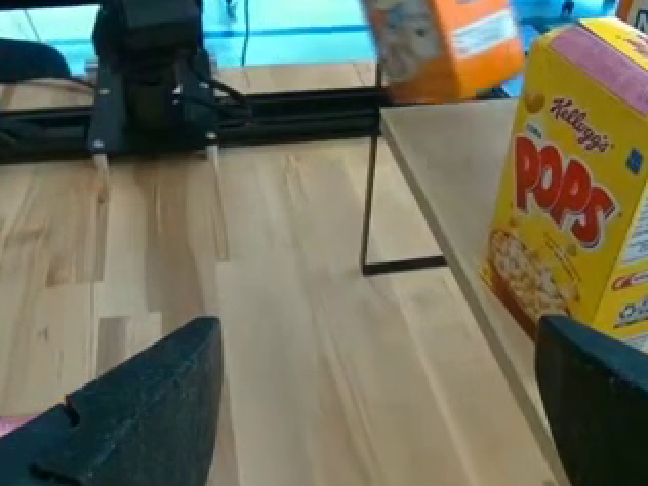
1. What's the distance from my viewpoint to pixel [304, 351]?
roughly 18.8 in
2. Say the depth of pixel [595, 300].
roughly 9.6 in
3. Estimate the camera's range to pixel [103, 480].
roughly 2.5 in
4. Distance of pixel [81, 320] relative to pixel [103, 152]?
roughly 8.1 in
